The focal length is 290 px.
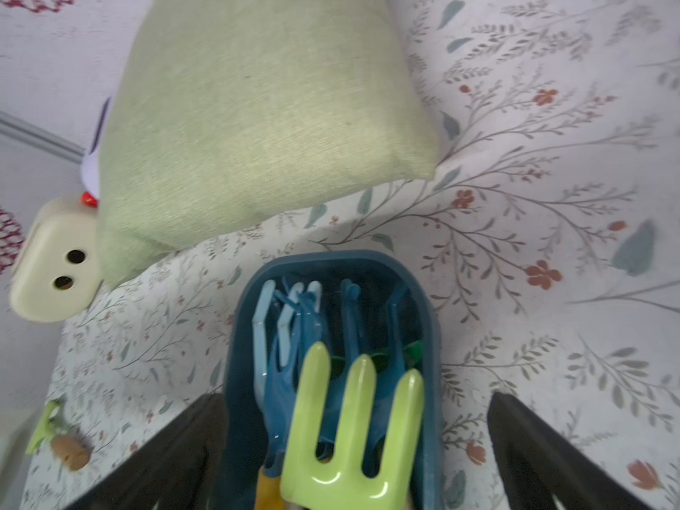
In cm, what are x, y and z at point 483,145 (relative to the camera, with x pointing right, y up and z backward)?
(11.7, 8.3, -22.3)

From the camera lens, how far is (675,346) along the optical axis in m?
0.142

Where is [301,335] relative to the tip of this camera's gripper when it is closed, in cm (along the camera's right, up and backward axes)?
(-3.1, -0.1, -9.6)

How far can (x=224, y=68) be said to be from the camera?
0.221 metres

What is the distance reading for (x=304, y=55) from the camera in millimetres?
196

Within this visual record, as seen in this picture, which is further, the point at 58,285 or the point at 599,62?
the point at 58,285

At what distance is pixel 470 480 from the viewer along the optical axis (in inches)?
7.14

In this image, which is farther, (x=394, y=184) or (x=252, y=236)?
(x=252, y=236)

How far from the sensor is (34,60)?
1.794ft

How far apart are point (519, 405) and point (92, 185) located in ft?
1.942

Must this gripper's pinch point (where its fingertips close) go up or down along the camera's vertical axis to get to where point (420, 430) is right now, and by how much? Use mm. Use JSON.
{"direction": "down", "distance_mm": 41}

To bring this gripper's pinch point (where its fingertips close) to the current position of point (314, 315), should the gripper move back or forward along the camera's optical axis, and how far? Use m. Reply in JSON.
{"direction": "forward", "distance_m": 0.094}

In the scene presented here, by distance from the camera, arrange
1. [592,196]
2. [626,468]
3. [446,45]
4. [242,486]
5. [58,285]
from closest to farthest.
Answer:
[626,468] < [592,196] < [242,486] < [446,45] < [58,285]

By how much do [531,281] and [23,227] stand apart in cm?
94.8

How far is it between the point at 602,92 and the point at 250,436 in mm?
352

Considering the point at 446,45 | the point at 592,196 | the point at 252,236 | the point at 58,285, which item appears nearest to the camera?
the point at 592,196

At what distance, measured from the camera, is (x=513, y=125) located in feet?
0.698

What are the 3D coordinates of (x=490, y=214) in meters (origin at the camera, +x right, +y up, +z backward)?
(0.114, 0.028, -0.208)

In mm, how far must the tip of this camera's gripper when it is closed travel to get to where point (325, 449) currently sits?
103

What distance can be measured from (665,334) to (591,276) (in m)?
0.042

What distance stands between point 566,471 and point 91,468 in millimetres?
610

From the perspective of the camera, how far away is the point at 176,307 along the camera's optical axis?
1.360 ft

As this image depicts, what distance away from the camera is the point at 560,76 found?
20.1 cm

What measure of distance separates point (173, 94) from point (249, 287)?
16.7cm

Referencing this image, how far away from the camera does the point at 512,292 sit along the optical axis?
7.46 inches

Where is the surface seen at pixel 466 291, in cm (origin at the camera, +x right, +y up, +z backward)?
(9.4, -2.5, -20.6)

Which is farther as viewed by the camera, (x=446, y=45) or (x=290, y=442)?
(x=446, y=45)
